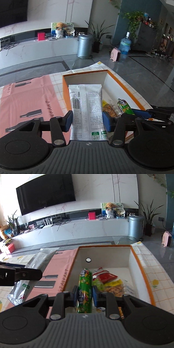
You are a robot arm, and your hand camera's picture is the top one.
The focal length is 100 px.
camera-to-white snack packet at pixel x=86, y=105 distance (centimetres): 15
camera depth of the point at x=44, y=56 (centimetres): 155
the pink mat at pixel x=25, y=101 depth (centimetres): 38
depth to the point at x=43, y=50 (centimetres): 148
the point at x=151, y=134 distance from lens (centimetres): 6
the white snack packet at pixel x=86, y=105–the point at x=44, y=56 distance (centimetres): 168
